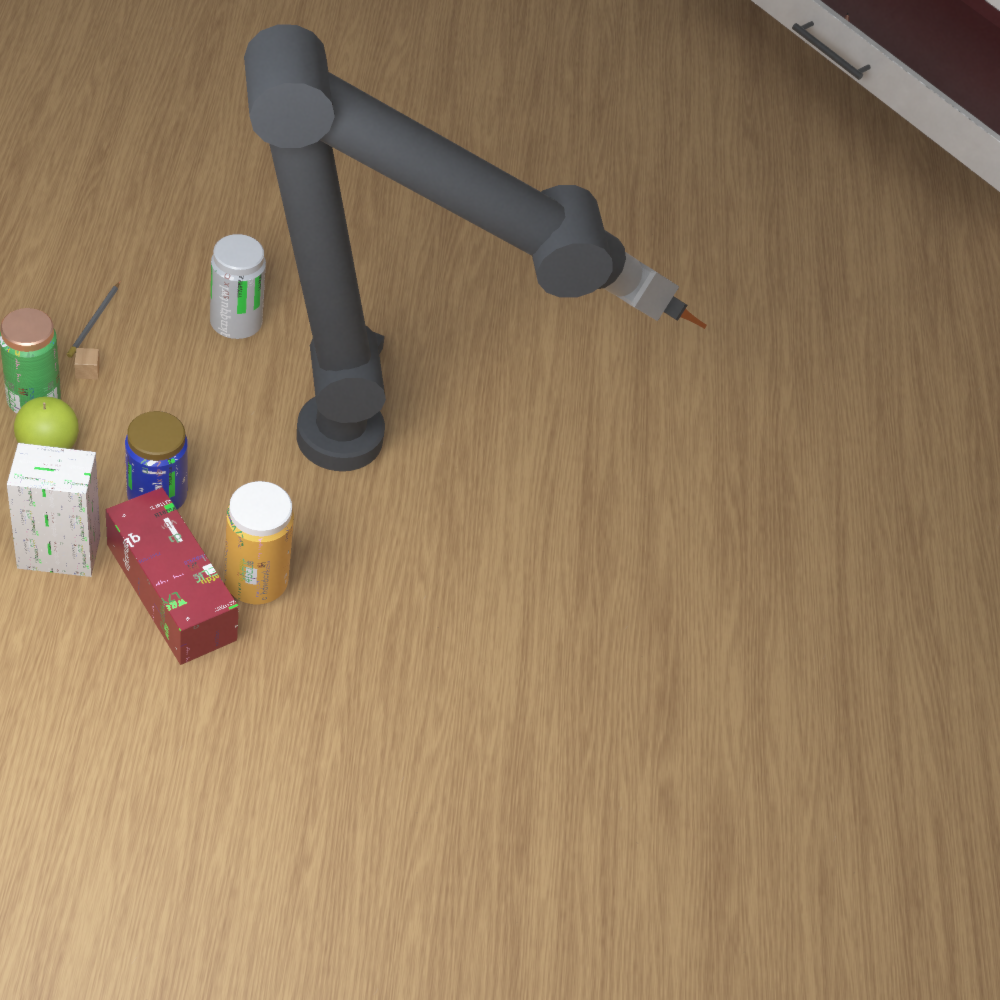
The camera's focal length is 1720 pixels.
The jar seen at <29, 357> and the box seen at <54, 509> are 0.8 feet apart.
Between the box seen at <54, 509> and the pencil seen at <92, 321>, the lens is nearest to the box.
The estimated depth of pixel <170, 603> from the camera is 6.3 feet.
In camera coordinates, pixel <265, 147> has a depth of 8.3 feet.
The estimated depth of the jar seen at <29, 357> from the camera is 6.8 feet.
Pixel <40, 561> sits 6.6 feet from the camera.
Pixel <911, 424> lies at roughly 7.8 feet from the camera.
